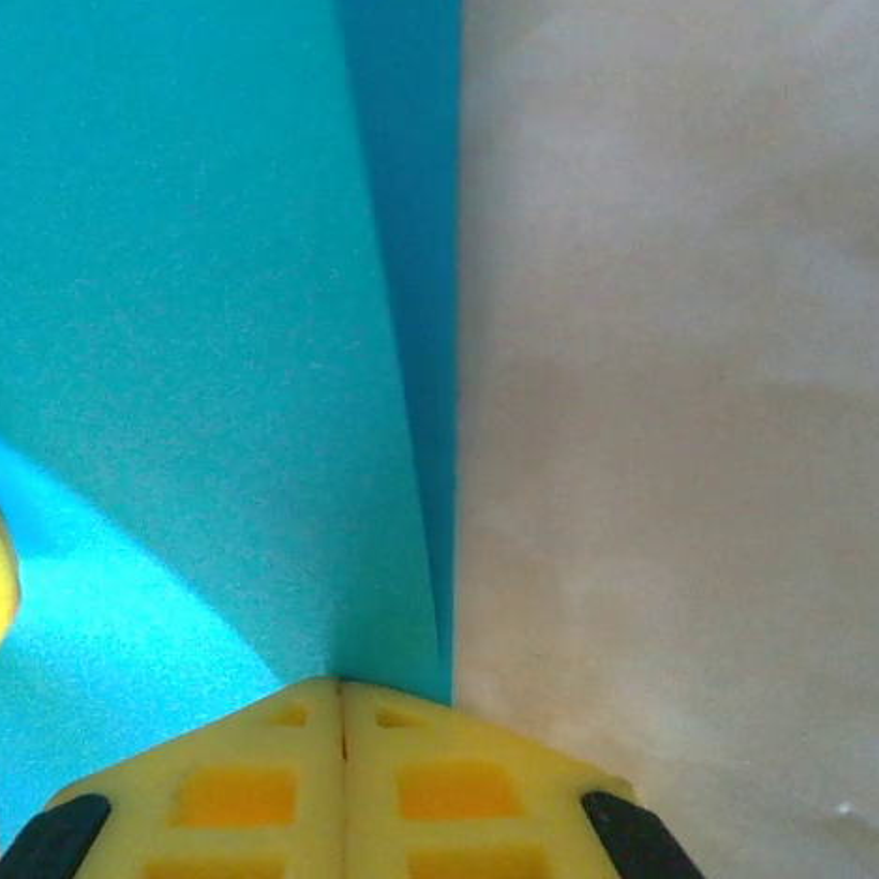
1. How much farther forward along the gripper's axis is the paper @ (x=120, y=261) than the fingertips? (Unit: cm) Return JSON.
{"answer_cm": 0.9}
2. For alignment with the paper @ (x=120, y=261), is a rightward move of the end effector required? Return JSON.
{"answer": false}
